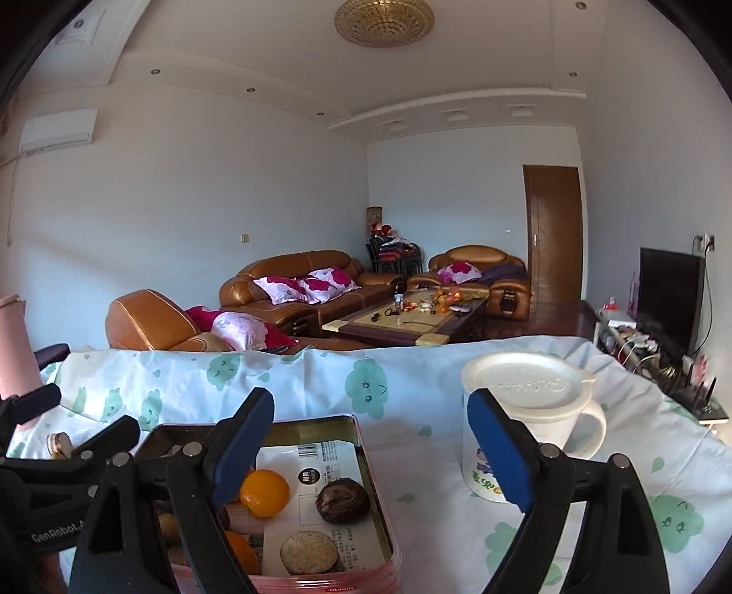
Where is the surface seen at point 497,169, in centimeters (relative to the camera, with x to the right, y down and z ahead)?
(193.6, -218.9, 349.4)

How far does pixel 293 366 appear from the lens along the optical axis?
0.305 meters

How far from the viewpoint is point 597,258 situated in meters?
2.741

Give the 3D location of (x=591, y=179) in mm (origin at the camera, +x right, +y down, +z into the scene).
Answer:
(3037, -1848, 2599)

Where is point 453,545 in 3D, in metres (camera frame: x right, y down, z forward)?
(0.057, 0.155, 0.135)

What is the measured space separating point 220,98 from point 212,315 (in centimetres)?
255.8

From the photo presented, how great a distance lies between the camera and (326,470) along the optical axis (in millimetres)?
216

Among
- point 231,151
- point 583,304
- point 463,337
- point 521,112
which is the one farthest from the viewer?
point 583,304

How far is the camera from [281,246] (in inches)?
123.42

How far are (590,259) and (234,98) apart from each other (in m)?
5.042

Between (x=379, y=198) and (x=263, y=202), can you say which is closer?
(x=263, y=202)

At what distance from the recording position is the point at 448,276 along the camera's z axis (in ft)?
11.139

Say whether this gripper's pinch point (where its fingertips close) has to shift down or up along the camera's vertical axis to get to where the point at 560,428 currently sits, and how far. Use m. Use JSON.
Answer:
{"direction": "down", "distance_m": 0.032}

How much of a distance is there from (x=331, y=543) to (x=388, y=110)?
418.3 cm

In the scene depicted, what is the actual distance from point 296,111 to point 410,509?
409.9 centimetres

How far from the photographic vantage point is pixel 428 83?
245.0 cm

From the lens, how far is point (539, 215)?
11.168 feet

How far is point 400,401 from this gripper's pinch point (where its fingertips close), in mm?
159

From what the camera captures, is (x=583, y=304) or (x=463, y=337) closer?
(x=463, y=337)

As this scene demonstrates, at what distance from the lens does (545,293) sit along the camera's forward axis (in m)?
3.612

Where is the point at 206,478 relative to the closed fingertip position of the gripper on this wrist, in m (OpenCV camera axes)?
(-0.047, 0.010, -0.070)

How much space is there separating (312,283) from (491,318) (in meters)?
2.070

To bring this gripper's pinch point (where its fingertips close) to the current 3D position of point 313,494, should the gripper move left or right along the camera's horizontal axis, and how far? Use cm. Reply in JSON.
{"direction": "left", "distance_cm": 4.5}

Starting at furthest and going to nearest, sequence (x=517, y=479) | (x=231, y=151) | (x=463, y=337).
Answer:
(x=231, y=151) → (x=463, y=337) → (x=517, y=479)

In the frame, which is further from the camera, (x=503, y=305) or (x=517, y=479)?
(x=503, y=305)

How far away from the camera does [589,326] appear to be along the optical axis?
106.42 inches

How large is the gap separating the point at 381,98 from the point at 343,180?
4.803ft
